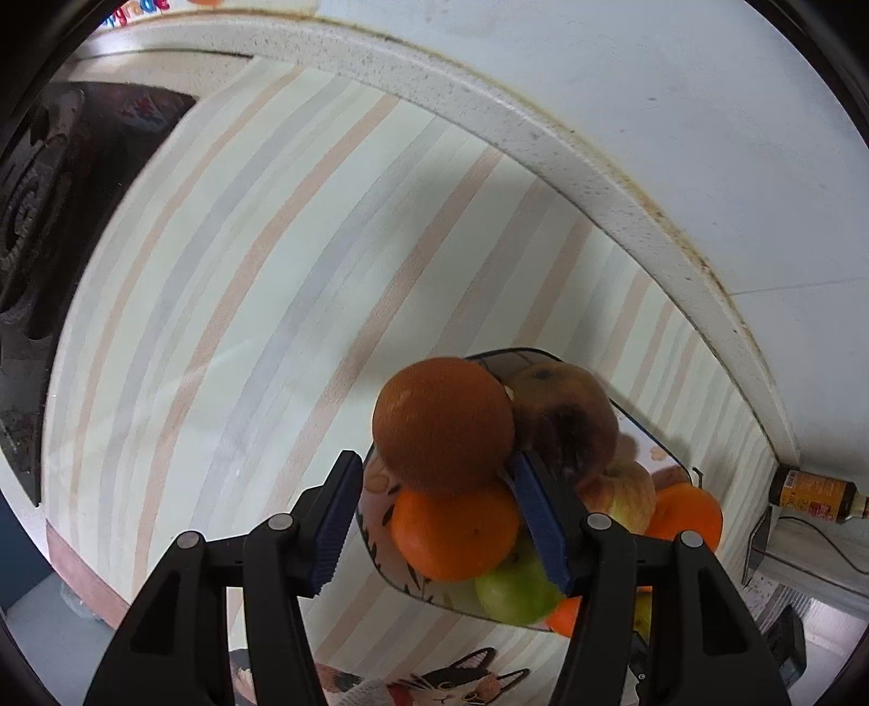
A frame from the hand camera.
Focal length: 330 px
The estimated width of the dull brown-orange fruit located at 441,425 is 5 centimetres.
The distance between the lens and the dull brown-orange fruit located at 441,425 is 10 centimetres.
